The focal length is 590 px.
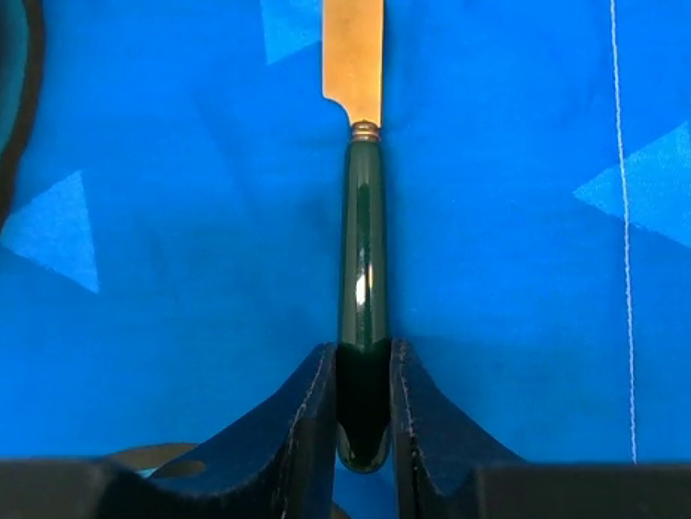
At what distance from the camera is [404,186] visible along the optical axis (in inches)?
5.92

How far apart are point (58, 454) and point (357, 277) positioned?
0.099m

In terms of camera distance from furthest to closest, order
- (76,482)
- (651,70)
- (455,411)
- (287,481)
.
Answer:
(651,70)
(455,411)
(287,481)
(76,482)

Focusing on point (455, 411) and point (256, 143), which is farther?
point (256, 143)

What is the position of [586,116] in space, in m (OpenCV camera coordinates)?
(0.060, -0.036, 0.144)

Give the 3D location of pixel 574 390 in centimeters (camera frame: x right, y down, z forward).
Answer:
(5.9, 3.4, 14.6)

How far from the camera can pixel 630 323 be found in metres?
0.144

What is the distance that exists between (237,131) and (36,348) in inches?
3.20

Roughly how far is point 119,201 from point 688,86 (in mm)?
148

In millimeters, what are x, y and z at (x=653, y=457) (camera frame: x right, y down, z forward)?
(79, 51, 144)

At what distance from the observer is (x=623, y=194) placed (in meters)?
0.143

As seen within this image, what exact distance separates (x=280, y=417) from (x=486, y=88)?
9.7 centimetres

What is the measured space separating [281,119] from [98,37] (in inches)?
2.08

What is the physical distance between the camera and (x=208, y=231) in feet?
0.516

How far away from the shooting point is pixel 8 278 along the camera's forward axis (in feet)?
0.542

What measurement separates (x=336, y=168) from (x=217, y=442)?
0.277 feet

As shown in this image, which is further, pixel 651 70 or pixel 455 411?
pixel 651 70

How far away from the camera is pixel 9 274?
16.5 centimetres

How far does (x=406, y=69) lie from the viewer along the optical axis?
149 millimetres

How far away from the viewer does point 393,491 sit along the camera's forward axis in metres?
0.153

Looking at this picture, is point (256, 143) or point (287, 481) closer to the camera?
point (287, 481)

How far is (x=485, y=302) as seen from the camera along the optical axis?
14.9cm

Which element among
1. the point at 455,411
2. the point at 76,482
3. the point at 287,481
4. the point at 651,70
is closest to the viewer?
the point at 76,482
